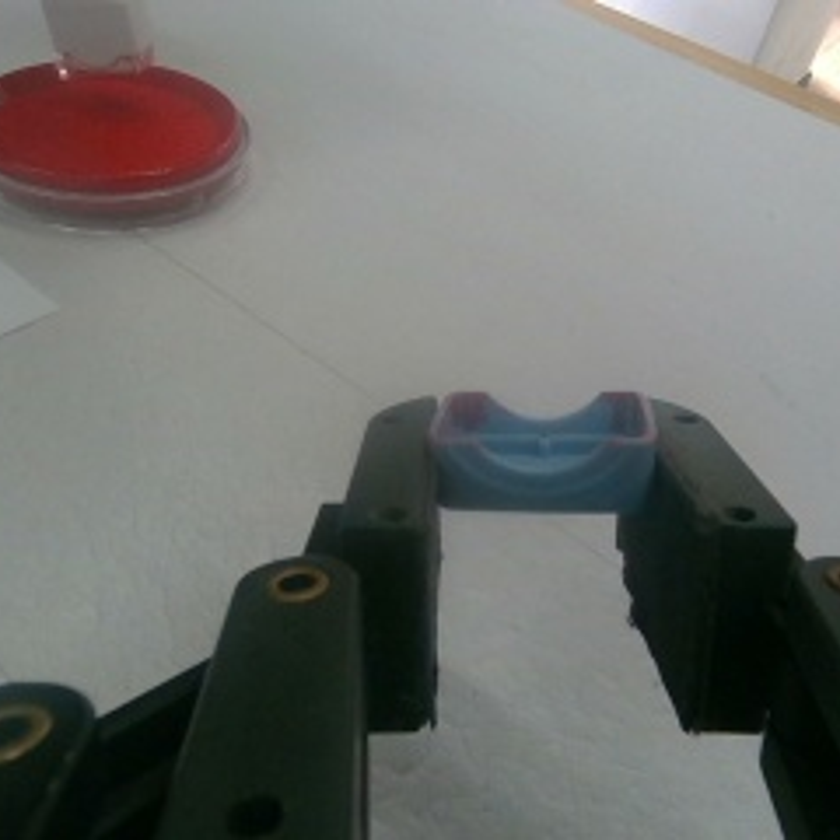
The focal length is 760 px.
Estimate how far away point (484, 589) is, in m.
0.150
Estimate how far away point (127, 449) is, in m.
0.159
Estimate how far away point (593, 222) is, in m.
0.255
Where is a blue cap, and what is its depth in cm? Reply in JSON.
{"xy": [540, 463], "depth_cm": 7.8}
